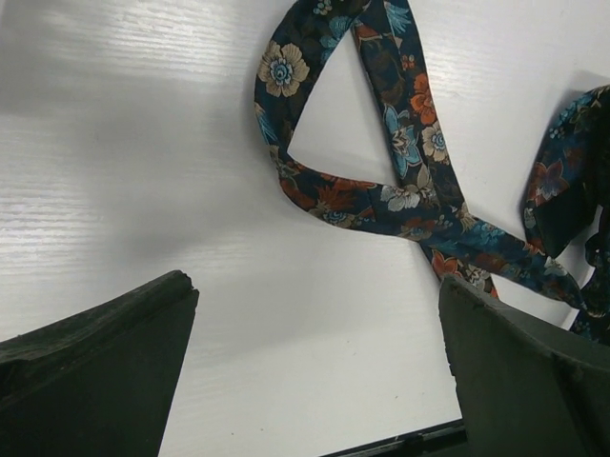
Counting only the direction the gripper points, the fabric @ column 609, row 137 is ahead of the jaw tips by 5.4 in.
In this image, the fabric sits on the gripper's right.
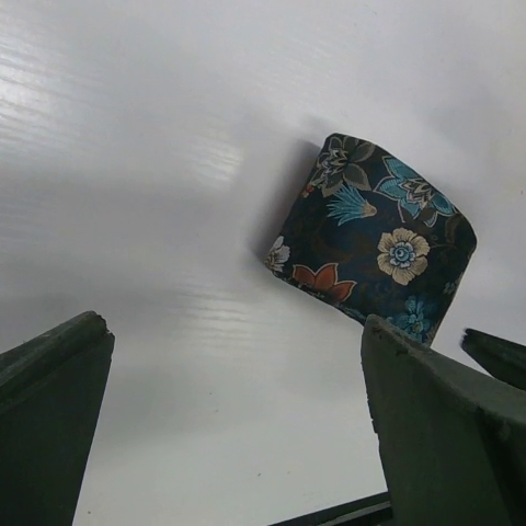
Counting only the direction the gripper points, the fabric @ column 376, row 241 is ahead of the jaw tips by 2.2 in.
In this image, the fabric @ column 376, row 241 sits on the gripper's right.
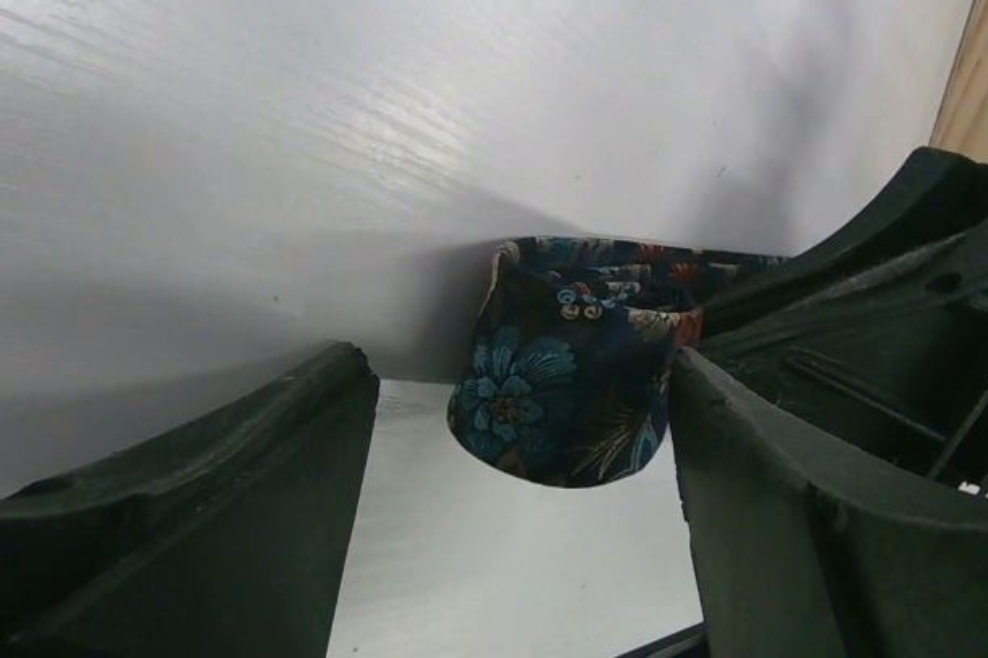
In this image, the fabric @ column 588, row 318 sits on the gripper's right.
